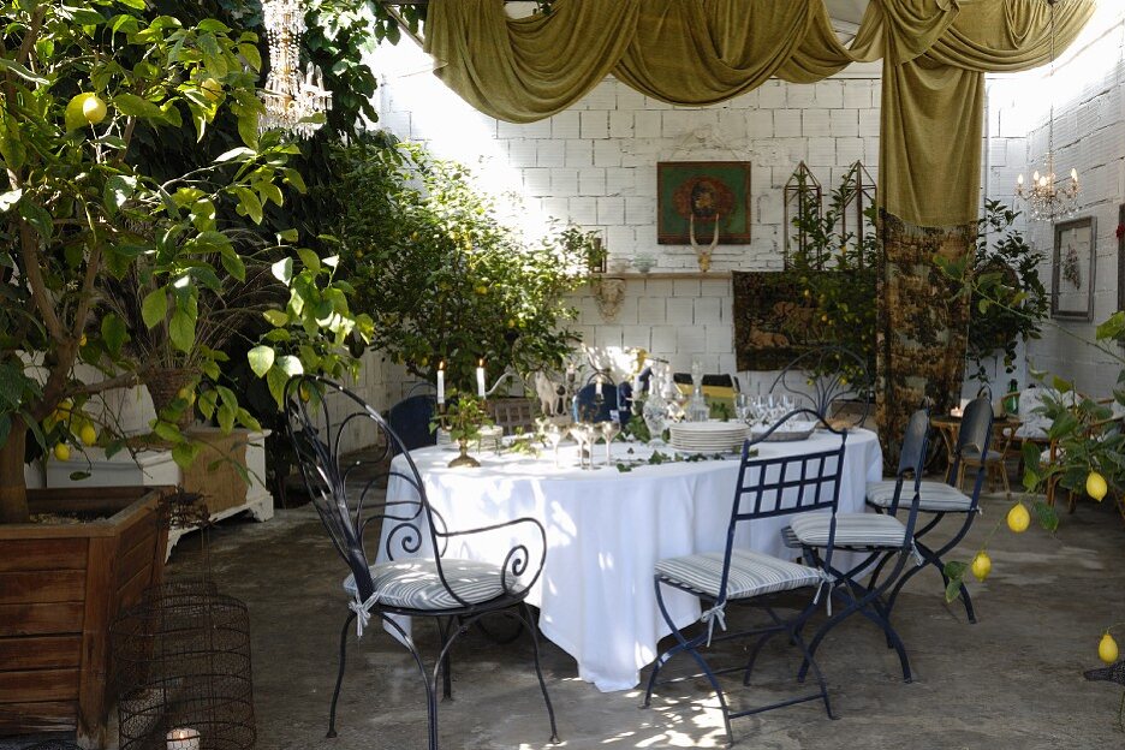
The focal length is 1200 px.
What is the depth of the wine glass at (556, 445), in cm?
453.1
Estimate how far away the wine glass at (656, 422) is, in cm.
498.8
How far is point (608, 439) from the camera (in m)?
4.613
